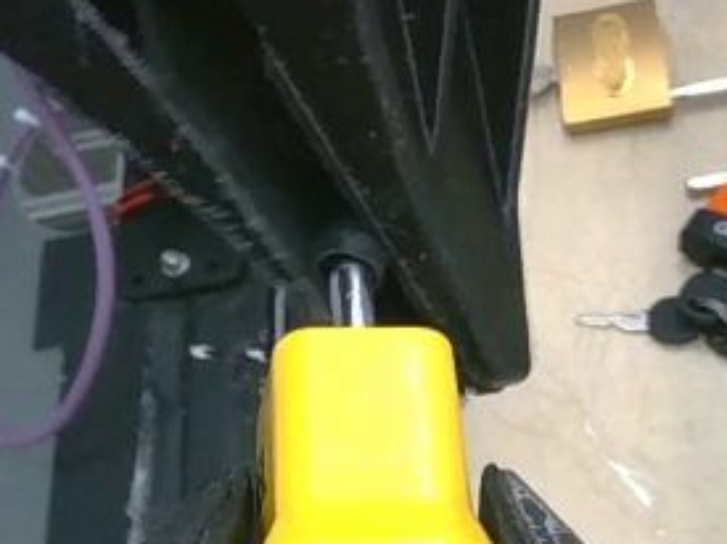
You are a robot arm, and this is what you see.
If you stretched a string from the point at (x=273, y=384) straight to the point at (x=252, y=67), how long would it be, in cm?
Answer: roughly 4.6 cm
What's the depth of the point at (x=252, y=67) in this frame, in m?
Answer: roughly 0.145 m
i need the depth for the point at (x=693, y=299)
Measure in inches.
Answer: roughly 16.9 in
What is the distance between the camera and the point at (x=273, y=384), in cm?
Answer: roughly 12.5 cm
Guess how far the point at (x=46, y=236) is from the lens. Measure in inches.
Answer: roughly 22.2 in
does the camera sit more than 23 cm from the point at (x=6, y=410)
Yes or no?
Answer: yes
